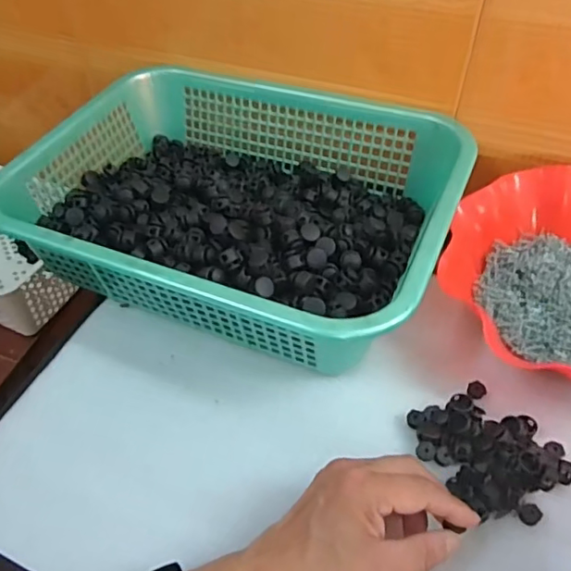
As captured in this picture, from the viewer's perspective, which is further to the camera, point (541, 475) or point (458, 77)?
point (458, 77)

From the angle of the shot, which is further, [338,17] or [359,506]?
[338,17]

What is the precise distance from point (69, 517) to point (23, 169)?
318 millimetres

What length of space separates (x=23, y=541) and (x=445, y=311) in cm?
40.0

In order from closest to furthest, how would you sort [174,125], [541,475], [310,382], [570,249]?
1. [541,475]
2. [310,382]
3. [570,249]
4. [174,125]

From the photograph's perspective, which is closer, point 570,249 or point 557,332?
point 557,332

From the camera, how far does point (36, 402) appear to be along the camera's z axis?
0.456 metres

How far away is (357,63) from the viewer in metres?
0.574

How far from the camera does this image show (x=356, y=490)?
32.1 cm

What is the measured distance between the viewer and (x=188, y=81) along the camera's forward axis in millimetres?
639

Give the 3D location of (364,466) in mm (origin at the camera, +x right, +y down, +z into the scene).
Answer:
(48, 112, 342)

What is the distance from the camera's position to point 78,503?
1.377 feet

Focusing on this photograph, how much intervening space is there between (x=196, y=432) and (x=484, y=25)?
42.1 centimetres

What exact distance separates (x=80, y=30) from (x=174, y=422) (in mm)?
513

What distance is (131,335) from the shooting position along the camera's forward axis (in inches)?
19.59

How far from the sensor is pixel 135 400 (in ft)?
1.515

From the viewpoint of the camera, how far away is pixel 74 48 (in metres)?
0.717

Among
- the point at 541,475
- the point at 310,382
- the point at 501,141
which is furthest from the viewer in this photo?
the point at 501,141

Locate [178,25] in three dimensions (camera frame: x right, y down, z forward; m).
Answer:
(-0.123, -0.293, 0.639)

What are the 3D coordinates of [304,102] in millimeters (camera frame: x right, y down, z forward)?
(18, -193, 603)

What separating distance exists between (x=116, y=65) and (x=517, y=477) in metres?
0.655

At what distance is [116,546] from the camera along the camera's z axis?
1.316ft

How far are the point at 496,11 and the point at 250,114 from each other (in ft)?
0.881
